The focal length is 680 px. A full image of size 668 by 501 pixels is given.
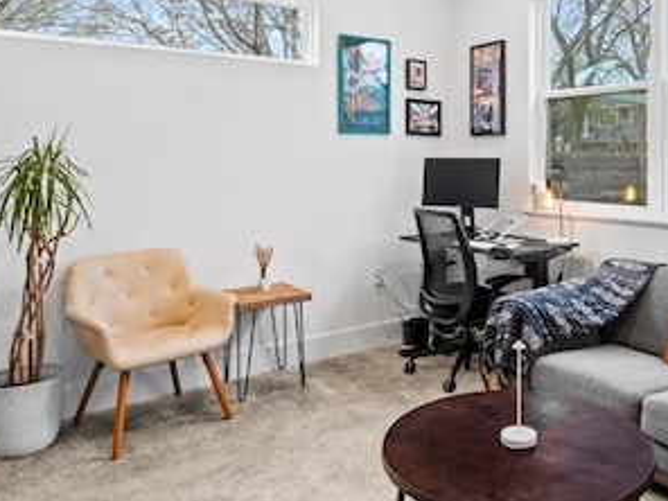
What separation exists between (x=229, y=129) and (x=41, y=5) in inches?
43.8

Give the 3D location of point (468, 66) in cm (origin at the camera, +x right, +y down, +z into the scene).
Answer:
(97, -133, 476)

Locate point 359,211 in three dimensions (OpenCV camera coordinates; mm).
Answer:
(198, -275, 4681)

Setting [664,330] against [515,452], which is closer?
[515,452]

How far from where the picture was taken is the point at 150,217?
13.2 ft

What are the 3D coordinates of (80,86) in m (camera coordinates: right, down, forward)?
(-1.27, -0.87, 3.80)

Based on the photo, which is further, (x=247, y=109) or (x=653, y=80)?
(x=247, y=109)

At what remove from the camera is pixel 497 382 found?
360cm

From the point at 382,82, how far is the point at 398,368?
1.92m

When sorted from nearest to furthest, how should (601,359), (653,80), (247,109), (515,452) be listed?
(515,452) → (601,359) → (653,80) → (247,109)

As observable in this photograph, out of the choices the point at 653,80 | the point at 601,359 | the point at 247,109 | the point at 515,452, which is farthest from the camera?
the point at 247,109

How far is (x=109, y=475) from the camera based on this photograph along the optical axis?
10.6 feet

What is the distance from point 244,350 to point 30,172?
1.58m

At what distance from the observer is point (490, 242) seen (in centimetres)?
403

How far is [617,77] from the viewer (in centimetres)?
378

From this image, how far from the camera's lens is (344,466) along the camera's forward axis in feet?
10.2

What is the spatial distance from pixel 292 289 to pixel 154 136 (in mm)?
1163

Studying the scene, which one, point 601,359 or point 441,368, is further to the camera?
point 441,368

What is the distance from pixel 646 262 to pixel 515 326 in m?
0.87

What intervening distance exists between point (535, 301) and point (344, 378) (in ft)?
4.98

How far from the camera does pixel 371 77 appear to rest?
15.1ft

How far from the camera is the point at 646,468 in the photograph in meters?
1.89

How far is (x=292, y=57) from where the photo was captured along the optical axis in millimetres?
4390
